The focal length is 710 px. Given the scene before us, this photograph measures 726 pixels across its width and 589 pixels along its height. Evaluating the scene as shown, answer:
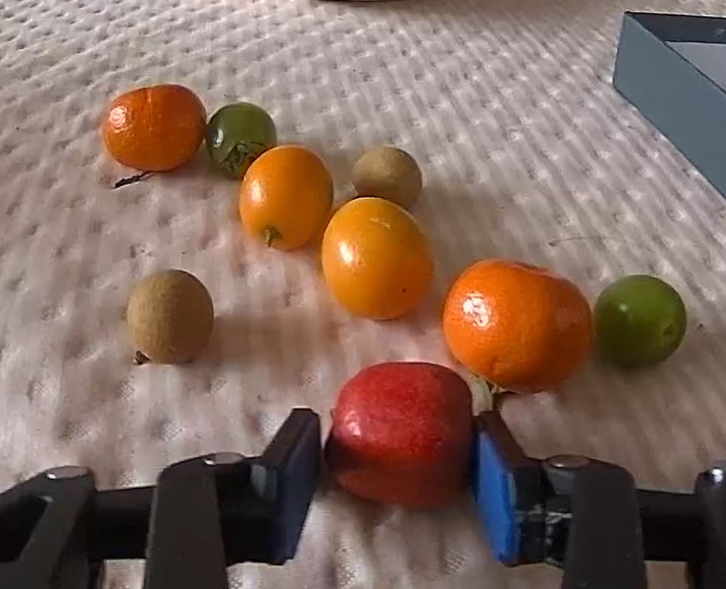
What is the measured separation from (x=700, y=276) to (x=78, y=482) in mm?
212

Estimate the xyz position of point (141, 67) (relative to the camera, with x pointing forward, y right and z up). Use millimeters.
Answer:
(330, -112, 112)

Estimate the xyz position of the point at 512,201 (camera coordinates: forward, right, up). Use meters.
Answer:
(0.257, 0.055, 0.035)

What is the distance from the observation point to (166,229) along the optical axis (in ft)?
0.77

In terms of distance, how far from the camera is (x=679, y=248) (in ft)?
0.79

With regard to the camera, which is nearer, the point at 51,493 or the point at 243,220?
the point at 51,493

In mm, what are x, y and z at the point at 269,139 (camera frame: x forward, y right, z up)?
(255, -35, 57)

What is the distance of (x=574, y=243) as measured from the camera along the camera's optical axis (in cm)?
23.9

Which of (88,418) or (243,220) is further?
(243,220)

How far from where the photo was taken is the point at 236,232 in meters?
0.23

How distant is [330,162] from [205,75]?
0.10 meters

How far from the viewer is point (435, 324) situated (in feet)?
0.68

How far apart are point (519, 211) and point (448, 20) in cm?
19.3

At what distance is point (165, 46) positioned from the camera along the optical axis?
13.82 inches

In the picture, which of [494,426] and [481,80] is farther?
[481,80]

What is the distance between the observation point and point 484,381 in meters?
0.19

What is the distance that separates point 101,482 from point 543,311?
0.379 ft

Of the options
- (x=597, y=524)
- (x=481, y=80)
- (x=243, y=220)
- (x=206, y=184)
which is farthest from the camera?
(x=481, y=80)

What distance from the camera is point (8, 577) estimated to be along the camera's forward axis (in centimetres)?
6.7

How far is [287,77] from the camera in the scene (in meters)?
0.33

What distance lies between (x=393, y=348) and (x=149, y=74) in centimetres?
21.0

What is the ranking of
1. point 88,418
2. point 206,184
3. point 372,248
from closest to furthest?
1. point 88,418
2. point 372,248
3. point 206,184

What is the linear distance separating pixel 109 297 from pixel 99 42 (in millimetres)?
214
